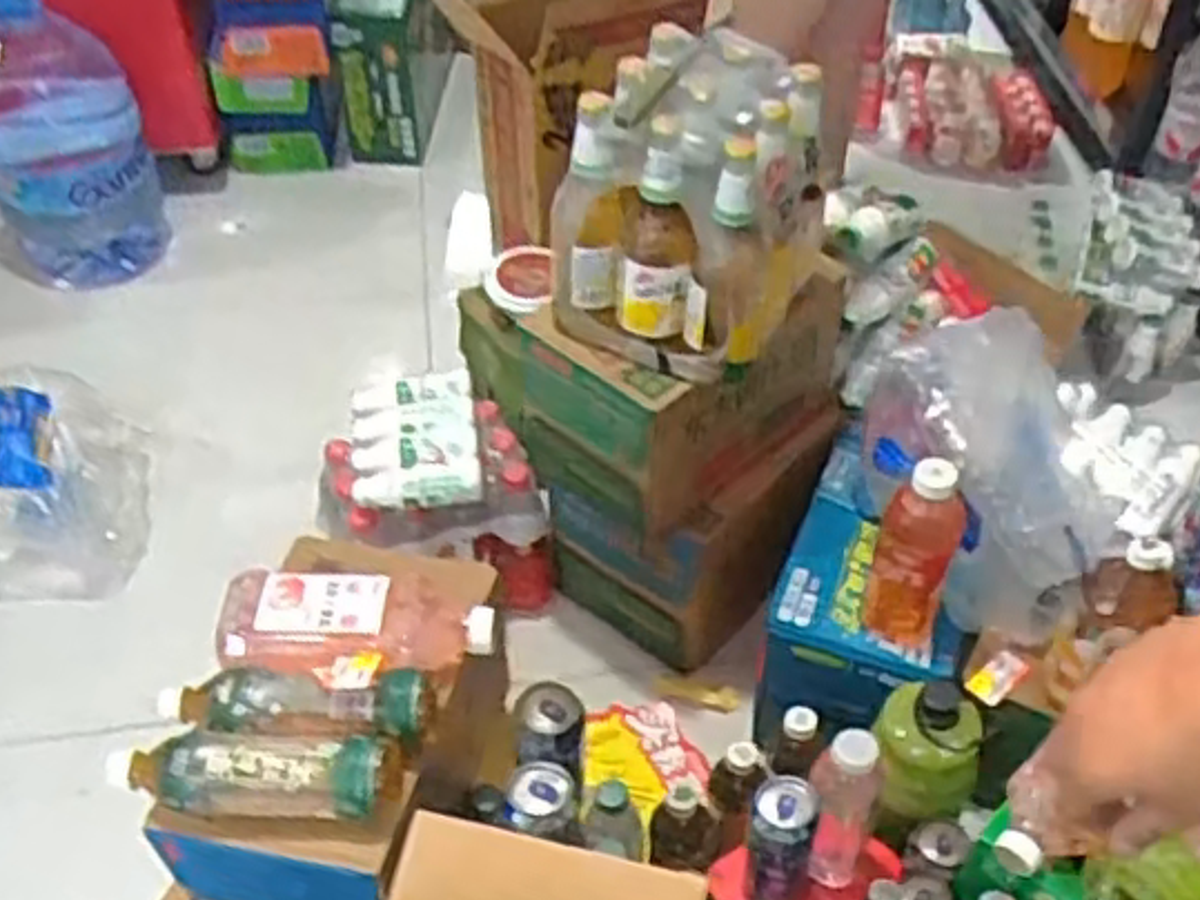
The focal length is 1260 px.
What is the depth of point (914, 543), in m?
1.23
